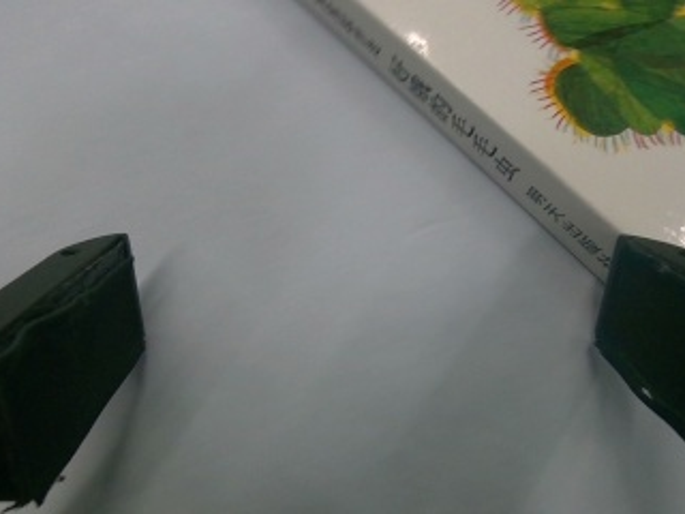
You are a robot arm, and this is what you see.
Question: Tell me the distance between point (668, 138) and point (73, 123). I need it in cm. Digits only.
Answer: 15.6

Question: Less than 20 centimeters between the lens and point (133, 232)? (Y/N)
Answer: Y.

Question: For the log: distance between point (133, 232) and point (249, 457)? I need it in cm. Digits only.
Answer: 6.2

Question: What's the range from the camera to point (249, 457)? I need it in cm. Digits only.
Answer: 10.3

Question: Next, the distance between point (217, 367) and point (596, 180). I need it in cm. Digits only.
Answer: 10.1

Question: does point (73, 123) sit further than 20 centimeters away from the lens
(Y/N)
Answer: N.

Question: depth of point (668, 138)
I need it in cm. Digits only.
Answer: 11.7

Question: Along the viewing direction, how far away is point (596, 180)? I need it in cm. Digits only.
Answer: 11.2

